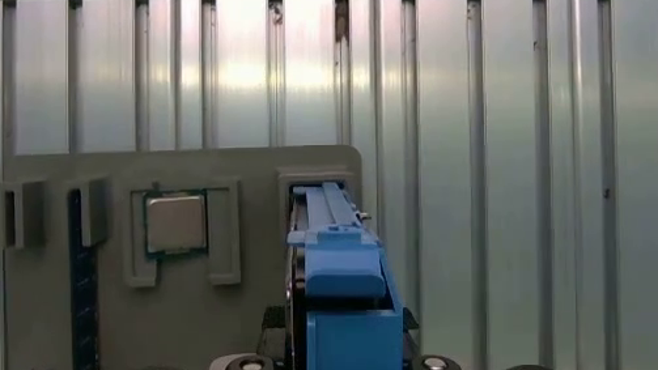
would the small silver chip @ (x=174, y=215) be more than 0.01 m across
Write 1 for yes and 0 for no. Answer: 1
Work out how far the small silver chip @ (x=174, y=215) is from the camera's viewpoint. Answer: 29.0 cm
